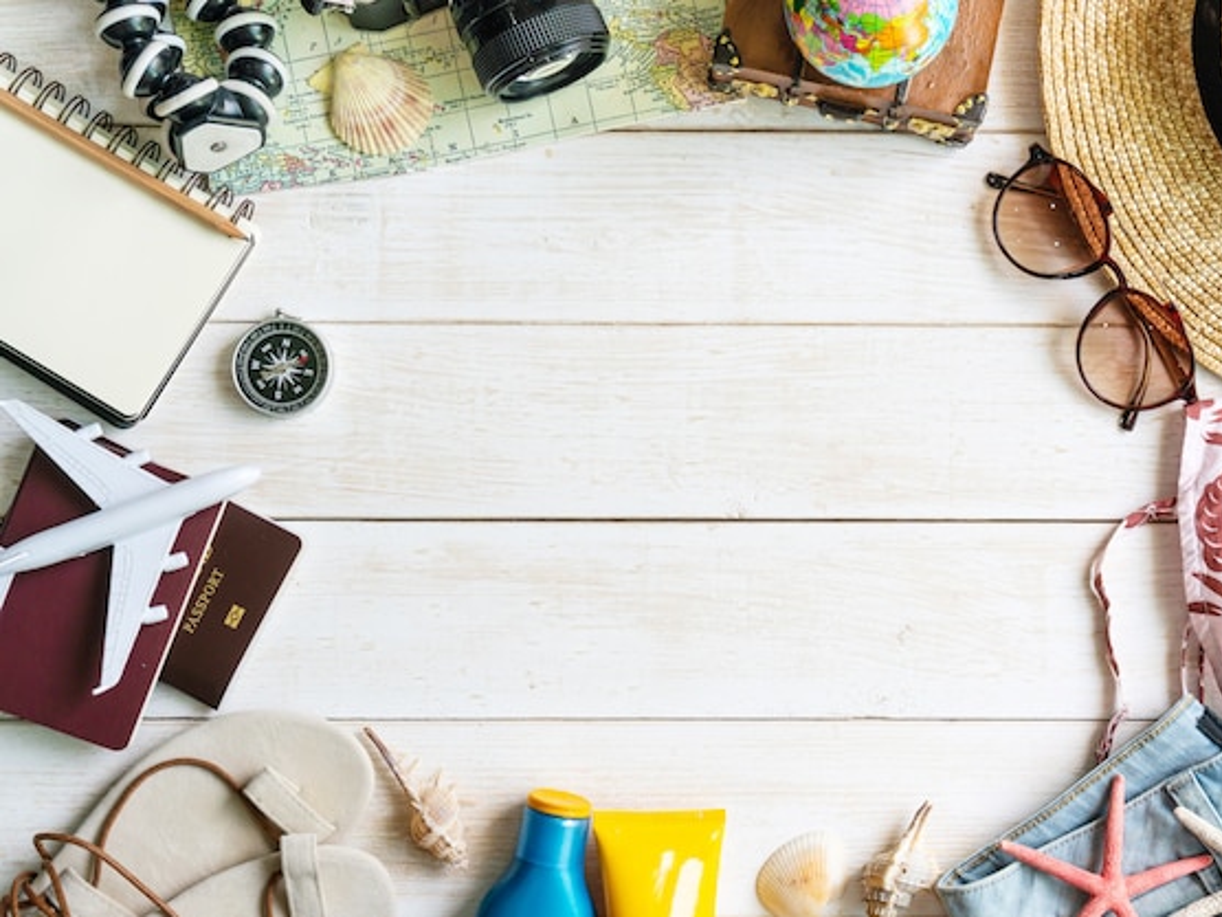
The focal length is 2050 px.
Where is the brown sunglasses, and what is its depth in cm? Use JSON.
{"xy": [1080, 247], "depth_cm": 95.8}
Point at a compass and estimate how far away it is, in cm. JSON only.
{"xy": [282, 366], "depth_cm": 94.7}
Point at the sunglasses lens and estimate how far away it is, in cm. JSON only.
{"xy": [1051, 221], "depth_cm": 96.0}
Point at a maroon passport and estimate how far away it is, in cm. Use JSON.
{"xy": [229, 603], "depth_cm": 93.9}
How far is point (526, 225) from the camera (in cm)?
95.8
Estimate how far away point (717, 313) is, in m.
0.960
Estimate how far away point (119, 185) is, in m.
0.929
